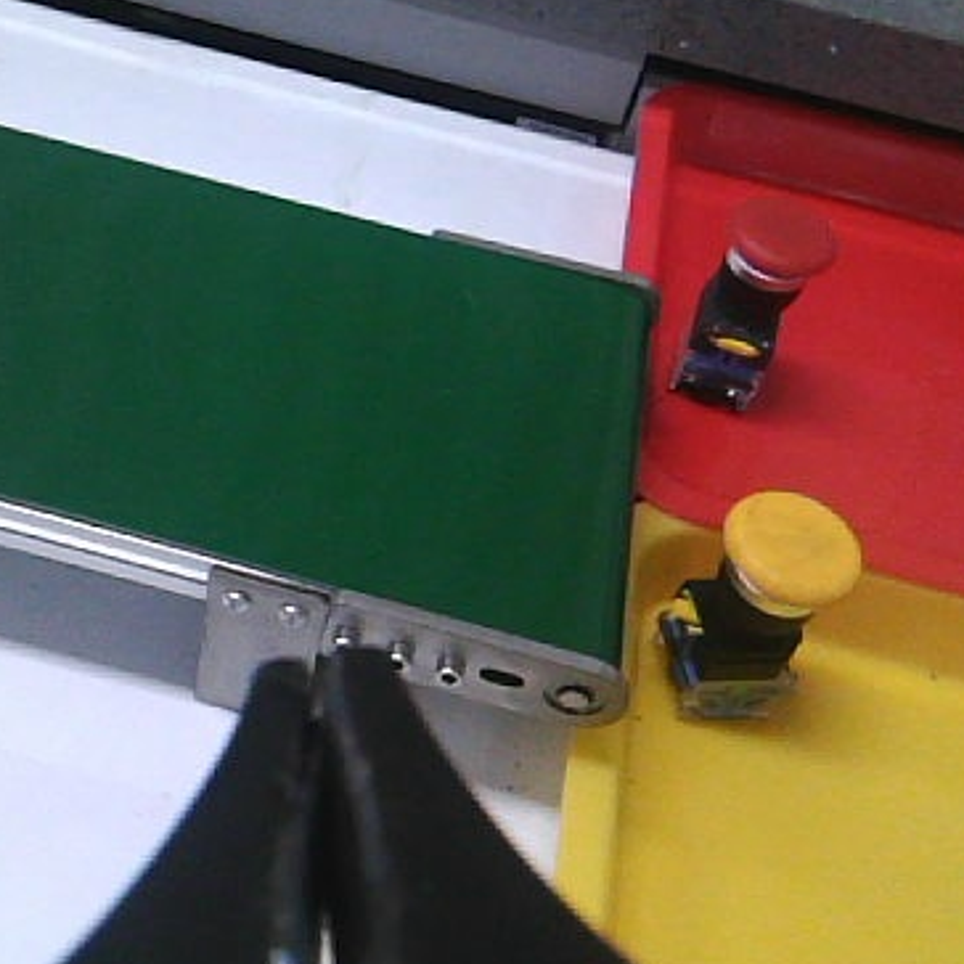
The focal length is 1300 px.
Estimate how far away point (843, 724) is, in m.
0.412
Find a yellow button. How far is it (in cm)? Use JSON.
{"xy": [795, 557], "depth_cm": 35.9}
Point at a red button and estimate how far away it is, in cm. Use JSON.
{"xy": [779, 234], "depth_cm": 45.1}
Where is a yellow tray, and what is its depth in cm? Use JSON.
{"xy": [909, 869], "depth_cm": 38.2}
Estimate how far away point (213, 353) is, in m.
0.394
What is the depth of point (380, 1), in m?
0.586
